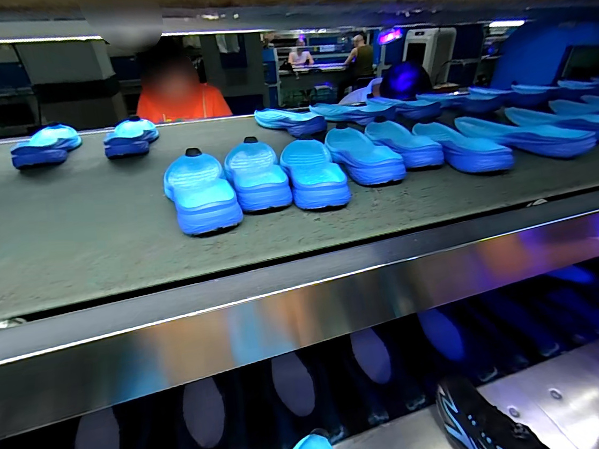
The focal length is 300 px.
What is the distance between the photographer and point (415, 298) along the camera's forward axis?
2.579 ft

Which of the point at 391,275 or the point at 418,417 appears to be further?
the point at 391,275

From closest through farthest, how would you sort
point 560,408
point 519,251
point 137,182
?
point 137,182 → point 560,408 → point 519,251

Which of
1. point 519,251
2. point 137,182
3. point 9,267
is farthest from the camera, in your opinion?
point 519,251

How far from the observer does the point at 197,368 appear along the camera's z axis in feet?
1.931

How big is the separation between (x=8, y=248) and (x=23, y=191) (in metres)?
0.208

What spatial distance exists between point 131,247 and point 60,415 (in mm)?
331

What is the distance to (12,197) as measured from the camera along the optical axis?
1.628 feet

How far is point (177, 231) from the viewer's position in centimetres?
40.0

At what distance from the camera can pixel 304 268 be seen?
1.051 ft

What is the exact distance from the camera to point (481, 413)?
512 mm

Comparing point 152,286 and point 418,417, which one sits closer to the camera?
point 152,286

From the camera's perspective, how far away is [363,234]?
0.374m

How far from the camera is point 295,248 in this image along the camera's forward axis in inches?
14.04

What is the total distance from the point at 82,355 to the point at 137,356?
9.8cm

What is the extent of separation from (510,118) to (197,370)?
0.953 metres

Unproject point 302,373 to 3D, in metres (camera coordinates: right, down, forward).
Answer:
(0.006, 0.318, 0.646)

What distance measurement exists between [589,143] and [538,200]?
224 mm

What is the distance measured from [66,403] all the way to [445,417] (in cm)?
64.6

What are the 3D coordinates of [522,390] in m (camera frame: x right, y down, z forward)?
(0.449, 0.335, 0.609)

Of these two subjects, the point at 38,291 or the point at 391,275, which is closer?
the point at 38,291

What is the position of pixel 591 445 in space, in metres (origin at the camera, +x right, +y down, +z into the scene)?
(0.523, 0.396, 0.542)

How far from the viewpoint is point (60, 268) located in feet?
1.127
